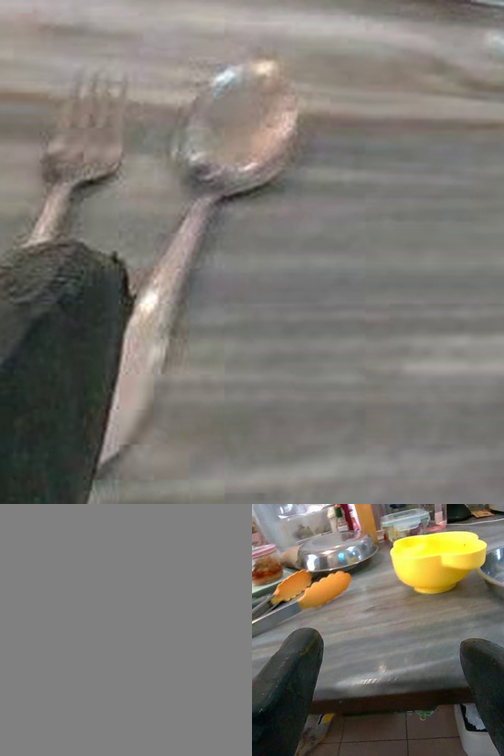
deeper object, point column 498, row 260 vs point column 454, row 478: Point column 498, row 260.
farther object (the spoon seen at column 212, row 181 | point column 432, row 437): The spoon seen at column 212, row 181.
point column 463, row 293 distance from lens: 26.5 cm.
estimated 3D distance, the spoon seen at column 212, row 181 to point column 469, row 304: 9.5 cm.
